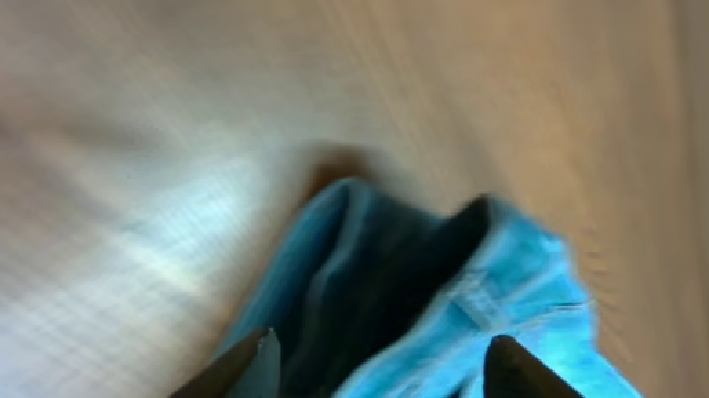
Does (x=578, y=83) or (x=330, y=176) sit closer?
(x=330, y=176)

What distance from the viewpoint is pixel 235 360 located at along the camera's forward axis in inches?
3.06

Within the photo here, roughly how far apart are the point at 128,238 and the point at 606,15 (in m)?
0.409

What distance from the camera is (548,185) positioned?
0.361 meters

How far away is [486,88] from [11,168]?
254mm

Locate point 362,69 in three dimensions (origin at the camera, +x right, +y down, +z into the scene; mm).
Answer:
(4, -68, 234)

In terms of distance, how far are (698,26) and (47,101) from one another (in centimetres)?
59.7

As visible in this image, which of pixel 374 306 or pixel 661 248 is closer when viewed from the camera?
pixel 374 306

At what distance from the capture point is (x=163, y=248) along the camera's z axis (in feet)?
0.624

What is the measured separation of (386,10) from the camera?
0.779ft

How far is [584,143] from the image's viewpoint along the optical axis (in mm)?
388

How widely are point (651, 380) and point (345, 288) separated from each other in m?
0.596

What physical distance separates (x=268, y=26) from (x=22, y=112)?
0.321 ft

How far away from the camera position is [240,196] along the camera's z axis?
20.6cm

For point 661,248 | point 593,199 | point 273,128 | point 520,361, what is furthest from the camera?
point 661,248

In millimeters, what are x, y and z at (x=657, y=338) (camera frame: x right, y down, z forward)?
(415, 191, 586)

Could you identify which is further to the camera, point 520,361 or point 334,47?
point 334,47

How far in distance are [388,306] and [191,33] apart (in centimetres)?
15.9

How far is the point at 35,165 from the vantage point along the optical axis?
0.527 ft

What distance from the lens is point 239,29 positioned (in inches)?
7.62

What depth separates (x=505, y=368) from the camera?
0.260 ft

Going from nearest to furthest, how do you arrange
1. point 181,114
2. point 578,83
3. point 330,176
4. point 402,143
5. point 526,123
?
1. point 181,114
2. point 330,176
3. point 402,143
4. point 526,123
5. point 578,83

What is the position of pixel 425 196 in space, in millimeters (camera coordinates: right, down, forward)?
(44, -2, 277)
